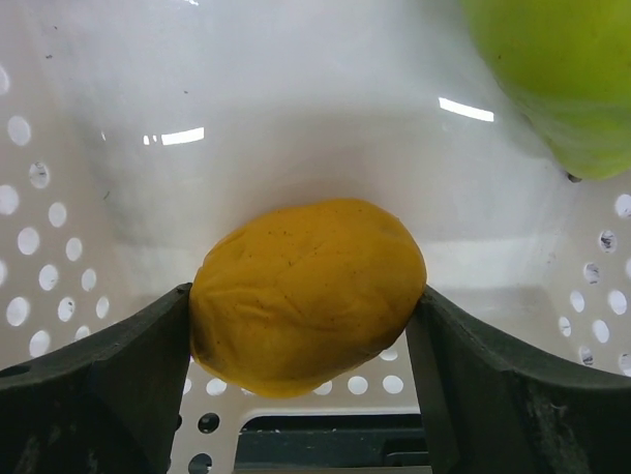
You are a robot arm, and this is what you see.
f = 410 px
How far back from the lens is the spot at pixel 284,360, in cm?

11.4 cm.

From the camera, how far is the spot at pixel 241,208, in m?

0.162 m.

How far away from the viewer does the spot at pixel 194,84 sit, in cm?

13.5 cm.

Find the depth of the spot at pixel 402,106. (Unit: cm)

13.7 cm.

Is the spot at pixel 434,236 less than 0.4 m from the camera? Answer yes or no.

Yes.

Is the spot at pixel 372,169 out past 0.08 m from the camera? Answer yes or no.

Yes.

